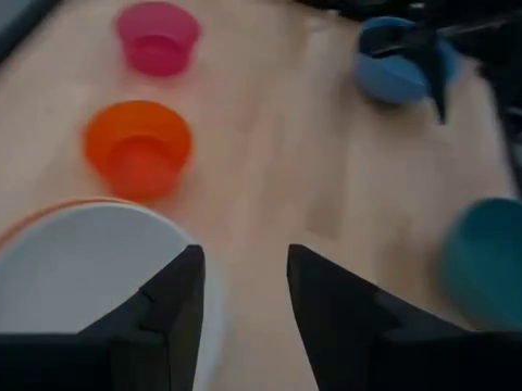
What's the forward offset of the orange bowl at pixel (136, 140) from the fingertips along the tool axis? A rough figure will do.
Approximately 33 centimetres.
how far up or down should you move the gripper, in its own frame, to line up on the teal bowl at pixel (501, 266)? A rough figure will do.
16 centimetres down.
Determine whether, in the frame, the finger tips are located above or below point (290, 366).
Above.
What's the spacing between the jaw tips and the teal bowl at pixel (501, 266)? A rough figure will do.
Approximately 44 centimetres.
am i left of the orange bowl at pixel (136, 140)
No.
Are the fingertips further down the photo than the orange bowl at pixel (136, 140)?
Yes.
